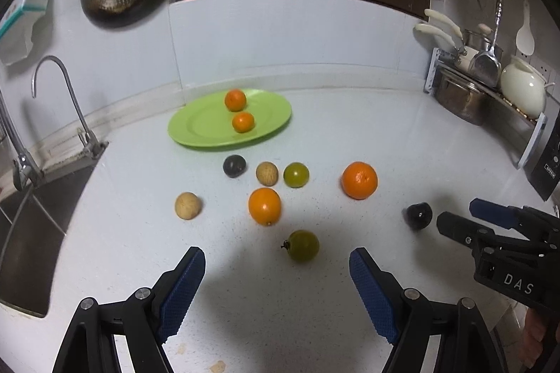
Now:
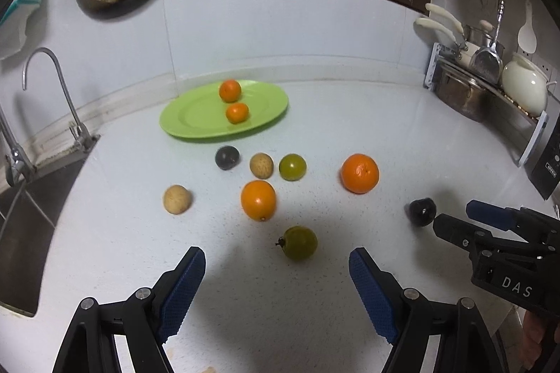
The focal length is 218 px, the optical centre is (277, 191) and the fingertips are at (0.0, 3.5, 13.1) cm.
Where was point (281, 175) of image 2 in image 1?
[285, 183]
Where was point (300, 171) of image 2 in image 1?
[303, 179]
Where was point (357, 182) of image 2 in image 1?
[357, 188]
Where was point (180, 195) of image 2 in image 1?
[191, 201]
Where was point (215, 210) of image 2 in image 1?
[224, 216]
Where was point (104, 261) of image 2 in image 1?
[117, 265]
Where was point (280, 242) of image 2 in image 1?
[285, 245]
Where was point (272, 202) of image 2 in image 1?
[278, 209]
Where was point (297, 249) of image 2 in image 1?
[300, 251]
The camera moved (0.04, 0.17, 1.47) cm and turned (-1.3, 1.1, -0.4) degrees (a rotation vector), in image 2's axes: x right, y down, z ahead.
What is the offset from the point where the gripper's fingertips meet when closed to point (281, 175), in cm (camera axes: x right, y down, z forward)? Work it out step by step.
In image 1: (285, 183)
Lens distortion: small
With the camera's turn undone = (285, 183) rotated by (1.3, -1.1, 0.4) degrees = (281, 178)
Shift in y = 178 − 175 = 3 px, too small to triangulate
Estimated depth ≈ 22.7 cm
Right of the camera = (x − centre x) × depth / focal length = (281 − 277) × 22.7 / 218 = 0.4 cm
Down from the camera = (y − centre y) × depth / focal length = (175 − 191) × 22.7 / 218 = -1.7 cm
Offset = (right, down, depth) − fingertips = (0.4, -1.7, 22.7) − (0.0, 3.5, 13.1) = (0.4, -5.2, 9.6) cm
If I closed now, would that point be between the fingertips? no
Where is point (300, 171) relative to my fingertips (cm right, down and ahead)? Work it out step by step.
In image 1: (303, 179)
Lens distortion: small
With the camera's turn undone = (303, 179) rotated by (1.3, -1.1, 0.4) degrees = (299, 174)
Shift in y = 174 − 171 = 3 px, too small to triangulate
Estimated depth ≈ 22.2 cm
Right of the camera = (x − centre x) × depth / focal length = (300 − 277) × 22.2 / 218 = 2.3 cm
Down from the camera = (y − centre y) × depth / focal length = (171 − 191) × 22.2 / 218 = -2.0 cm
Offset = (right, down, depth) − fingertips = (2.3, -2.0, 22.2) − (0.0, 3.5, 13.1) = (2.3, -5.5, 9.1) cm
If I closed now, would that point be between the fingertips? no
